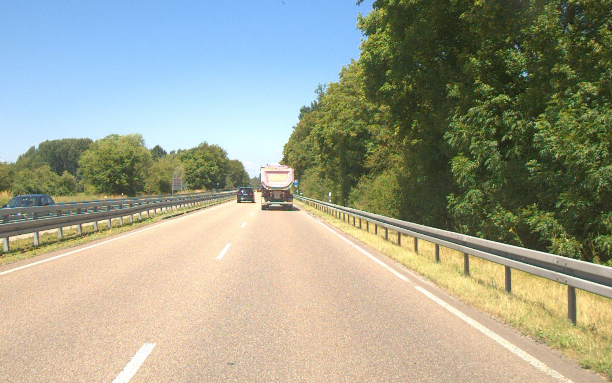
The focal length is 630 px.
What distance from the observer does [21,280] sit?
1042 cm

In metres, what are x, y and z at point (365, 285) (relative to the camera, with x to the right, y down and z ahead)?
(1.00, 1.50, 10.56)

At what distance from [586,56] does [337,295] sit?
759 centimetres

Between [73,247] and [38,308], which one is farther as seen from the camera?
[73,247]

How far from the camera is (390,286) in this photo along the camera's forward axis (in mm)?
10428

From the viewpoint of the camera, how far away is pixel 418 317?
7.83 m

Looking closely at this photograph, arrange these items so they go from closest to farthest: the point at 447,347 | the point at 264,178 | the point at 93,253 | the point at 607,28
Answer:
1. the point at 447,347
2. the point at 607,28
3. the point at 93,253
4. the point at 264,178

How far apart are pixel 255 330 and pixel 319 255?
8.28 meters

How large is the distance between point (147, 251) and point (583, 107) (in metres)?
10.5

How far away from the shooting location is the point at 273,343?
642 cm

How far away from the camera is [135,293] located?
9.39 meters

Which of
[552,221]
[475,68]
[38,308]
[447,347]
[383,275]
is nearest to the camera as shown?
[447,347]

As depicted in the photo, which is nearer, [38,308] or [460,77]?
[38,308]

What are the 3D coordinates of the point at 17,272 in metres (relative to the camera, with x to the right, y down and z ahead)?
(-5.36, 1.43, 11.48)

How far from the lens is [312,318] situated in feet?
25.3

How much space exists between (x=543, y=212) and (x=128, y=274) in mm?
8557

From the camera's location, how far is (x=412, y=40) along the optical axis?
20719mm

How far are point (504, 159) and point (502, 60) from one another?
2893 millimetres

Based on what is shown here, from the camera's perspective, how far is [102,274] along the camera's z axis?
11.4m

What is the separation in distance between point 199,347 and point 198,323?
1.10 m

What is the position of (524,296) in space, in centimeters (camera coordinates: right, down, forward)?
(309, 142, 901)

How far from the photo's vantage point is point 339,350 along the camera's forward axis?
6105 mm

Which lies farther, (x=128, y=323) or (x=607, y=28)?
(x=607, y=28)
